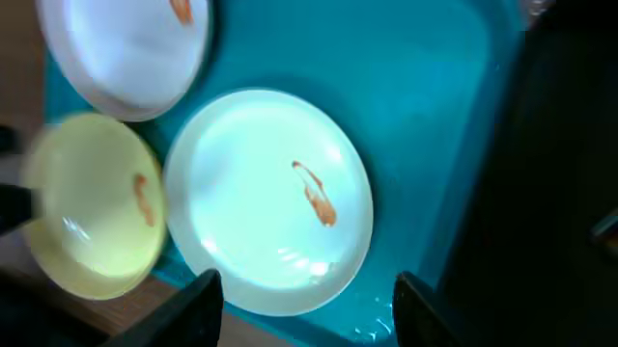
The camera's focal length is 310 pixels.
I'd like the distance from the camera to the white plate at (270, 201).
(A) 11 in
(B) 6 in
A
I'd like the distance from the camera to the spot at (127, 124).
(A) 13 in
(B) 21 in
A
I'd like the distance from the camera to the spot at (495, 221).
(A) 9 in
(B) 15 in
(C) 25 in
A
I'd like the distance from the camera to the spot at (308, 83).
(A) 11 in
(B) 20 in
A
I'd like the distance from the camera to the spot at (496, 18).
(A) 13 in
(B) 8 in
B
